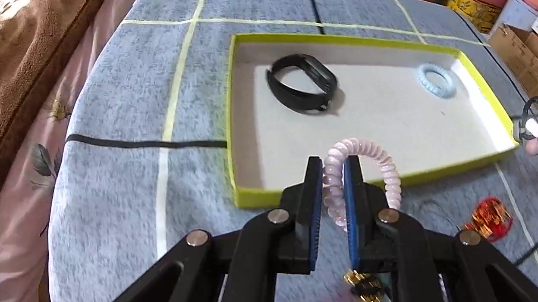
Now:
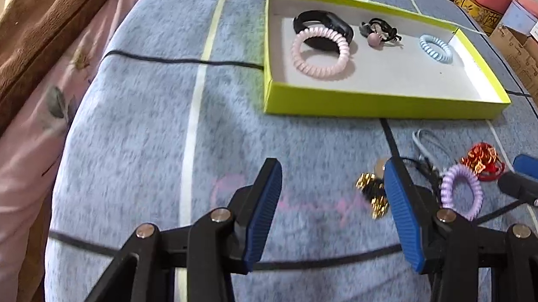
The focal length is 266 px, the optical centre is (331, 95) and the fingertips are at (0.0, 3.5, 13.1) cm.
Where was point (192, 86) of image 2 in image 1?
[155, 179]
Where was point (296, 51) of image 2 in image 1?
[270, 113]
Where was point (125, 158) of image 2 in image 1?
[104, 266]
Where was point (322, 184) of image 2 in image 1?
[307, 284]
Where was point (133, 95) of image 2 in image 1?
[97, 195]
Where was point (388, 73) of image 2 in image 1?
[382, 123]
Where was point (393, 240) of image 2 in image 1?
out of view
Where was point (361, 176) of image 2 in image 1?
[349, 271]
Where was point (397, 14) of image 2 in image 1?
[388, 46]
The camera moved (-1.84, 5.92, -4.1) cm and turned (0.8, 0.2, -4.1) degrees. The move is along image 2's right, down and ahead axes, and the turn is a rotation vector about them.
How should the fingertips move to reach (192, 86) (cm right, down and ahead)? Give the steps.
Same point in image 1: (155, 179)
Lens distortion: too large to triangulate
Depth by eye ≈ 18.9 cm
Right of the camera ≈ -11.0 cm
Down from the camera ≈ -0.7 cm
Offset = (right, down, depth) − fingertips = (-11.0, -0.7, 18.9) − (0.0, 3.5, 13.1) = (-11.0, -4.2, 5.8) cm
Would the fingertips close on that exact spot? no
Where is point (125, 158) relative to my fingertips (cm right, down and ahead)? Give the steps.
Same point in image 1: (104, 266)
Lens distortion: too large to triangulate
Depth by eye ≈ 13.3 cm
Right of the camera ≈ -13.6 cm
Down from the camera ≈ 4.2 cm
Offset = (right, down, depth) − fingertips = (-13.6, 4.2, 13.3) − (0.0, 3.5, 13.1) = (-13.6, 0.7, 0.2) cm
Would the fingertips close on that exact spot? no
